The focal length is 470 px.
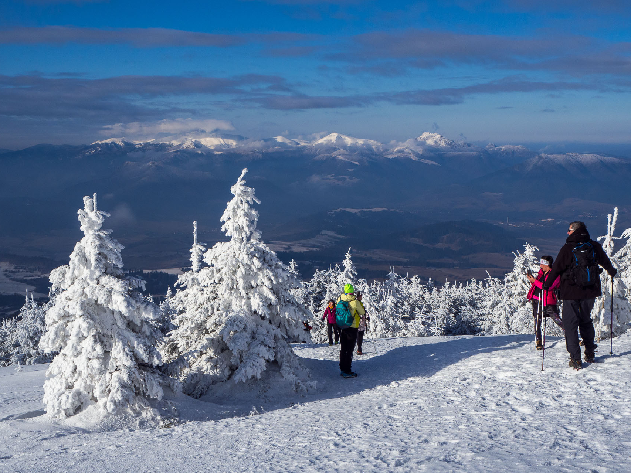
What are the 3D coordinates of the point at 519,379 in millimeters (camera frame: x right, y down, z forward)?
(4067, 2861, 9385)

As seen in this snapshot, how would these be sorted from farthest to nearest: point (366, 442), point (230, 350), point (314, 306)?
point (314, 306), point (230, 350), point (366, 442)

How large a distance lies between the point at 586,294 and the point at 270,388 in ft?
25.3

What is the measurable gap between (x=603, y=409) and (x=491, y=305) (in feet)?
87.1

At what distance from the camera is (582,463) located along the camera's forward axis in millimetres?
5227

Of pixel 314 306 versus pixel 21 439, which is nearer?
pixel 21 439

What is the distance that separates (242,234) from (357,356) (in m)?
6.11

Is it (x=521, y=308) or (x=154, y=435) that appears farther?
(x=521, y=308)

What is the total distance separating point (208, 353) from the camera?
12709 mm

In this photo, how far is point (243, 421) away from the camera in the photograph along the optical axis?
8636mm

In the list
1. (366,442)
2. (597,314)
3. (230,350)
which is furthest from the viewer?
(597,314)

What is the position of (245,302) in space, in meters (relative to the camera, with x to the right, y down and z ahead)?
(-1.92, 1.81, 12.77)

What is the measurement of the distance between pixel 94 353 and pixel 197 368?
11.8ft

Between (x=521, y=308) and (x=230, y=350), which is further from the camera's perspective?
(x=521, y=308)

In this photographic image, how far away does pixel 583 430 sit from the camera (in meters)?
6.37

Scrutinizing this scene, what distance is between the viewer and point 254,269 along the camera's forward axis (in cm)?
1277

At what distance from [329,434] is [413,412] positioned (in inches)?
70.3

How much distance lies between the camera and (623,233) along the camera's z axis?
1992cm

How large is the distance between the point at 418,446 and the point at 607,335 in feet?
39.1

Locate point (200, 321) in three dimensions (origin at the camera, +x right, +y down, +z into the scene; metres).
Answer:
(-3.10, 2.29, 12.62)

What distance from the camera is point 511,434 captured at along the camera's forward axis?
256 inches

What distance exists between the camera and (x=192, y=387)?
12.2 metres

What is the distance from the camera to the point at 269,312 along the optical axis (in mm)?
12864
